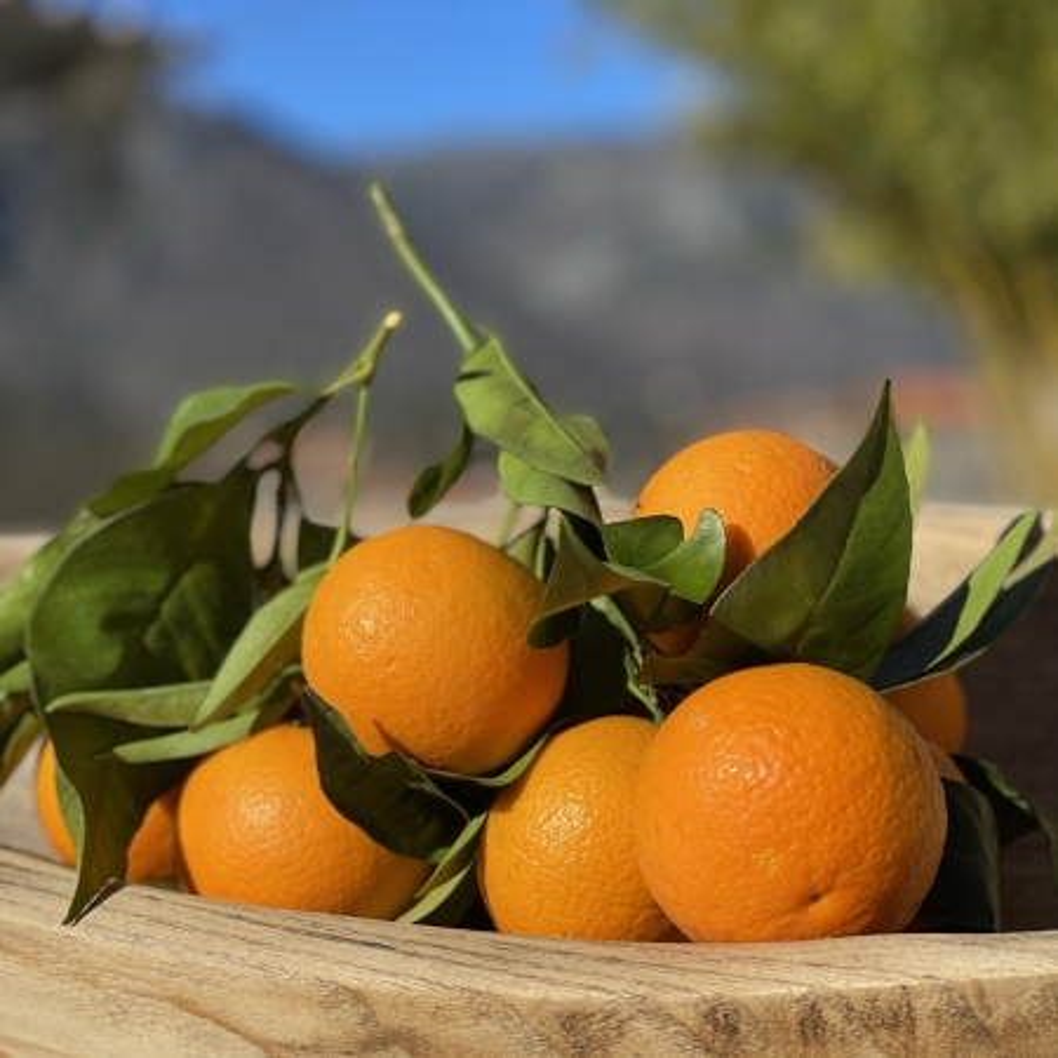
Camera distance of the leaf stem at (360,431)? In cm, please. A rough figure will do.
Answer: Around 60 cm.
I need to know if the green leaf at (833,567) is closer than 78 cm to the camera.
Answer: Yes.
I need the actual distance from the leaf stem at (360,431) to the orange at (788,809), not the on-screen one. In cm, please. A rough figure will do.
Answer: Around 19 cm.
